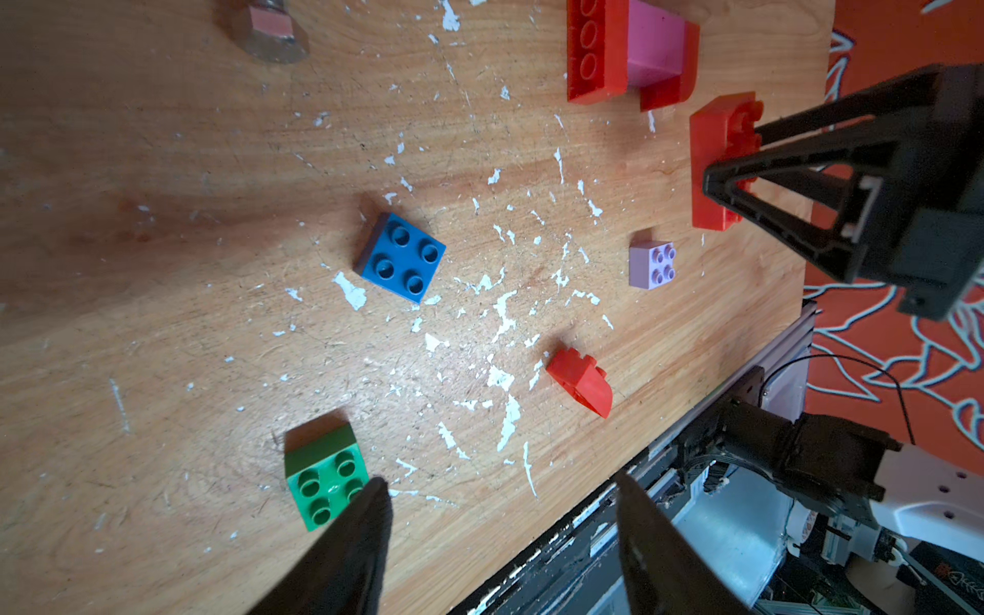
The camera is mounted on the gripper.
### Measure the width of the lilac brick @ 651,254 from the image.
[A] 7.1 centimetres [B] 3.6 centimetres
[B] 3.6 centimetres

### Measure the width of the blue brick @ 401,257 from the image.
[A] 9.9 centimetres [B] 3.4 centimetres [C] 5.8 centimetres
[B] 3.4 centimetres

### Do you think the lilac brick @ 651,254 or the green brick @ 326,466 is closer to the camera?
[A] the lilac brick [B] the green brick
[B] the green brick

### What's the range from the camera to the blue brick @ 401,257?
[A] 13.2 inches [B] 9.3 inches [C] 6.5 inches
[C] 6.5 inches

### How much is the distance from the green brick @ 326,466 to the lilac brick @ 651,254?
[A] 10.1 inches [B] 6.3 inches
[A] 10.1 inches

